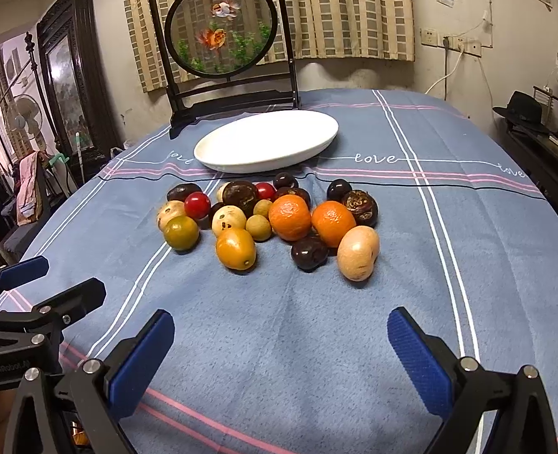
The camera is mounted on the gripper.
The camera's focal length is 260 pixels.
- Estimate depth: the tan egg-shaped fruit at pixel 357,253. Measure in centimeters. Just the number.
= 19.2
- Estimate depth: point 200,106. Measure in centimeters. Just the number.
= 65.1
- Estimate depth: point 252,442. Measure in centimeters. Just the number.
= 11.3
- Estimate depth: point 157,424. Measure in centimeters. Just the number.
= 12.3
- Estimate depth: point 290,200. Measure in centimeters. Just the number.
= 24.8
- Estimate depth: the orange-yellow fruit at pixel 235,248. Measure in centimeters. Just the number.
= 22.6
